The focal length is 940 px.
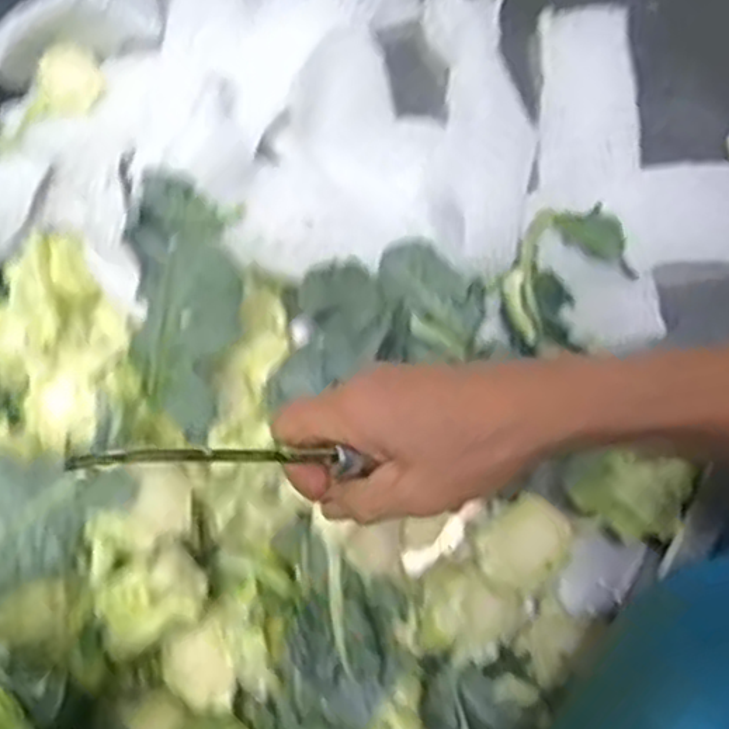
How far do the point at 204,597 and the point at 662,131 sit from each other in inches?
16.63

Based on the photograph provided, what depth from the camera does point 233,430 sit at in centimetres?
48.2

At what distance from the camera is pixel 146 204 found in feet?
1.734

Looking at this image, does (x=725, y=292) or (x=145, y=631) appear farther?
(x=725, y=292)

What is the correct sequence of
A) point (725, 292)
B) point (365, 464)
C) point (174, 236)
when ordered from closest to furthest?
point (365, 464) < point (174, 236) < point (725, 292)

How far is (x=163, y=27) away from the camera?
57.9 centimetres

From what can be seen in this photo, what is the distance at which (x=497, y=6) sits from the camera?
63.4cm

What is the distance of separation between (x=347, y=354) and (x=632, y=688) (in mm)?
221

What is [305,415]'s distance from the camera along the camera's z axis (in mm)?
407

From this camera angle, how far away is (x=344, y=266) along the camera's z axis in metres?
0.546

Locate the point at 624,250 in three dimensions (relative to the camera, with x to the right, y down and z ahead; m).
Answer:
(0.162, -0.074, 0.599)

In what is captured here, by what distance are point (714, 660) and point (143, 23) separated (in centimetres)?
46.1

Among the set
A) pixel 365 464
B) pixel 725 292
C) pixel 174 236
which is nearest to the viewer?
pixel 365 464

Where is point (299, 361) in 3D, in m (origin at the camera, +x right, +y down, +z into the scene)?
(-0.037, -0.003, 0.521)

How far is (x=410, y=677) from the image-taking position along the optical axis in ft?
1.718

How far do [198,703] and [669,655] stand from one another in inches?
8.86

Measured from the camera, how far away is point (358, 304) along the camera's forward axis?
55.5cm

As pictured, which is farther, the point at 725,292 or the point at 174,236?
the point at 725,292

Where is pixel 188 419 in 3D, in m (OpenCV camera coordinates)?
(-0.091, 0.027, 0.477)

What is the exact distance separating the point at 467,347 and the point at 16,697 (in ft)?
1.024

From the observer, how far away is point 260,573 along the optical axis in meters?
0.499

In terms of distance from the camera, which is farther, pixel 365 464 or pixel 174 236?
pixel 174 236
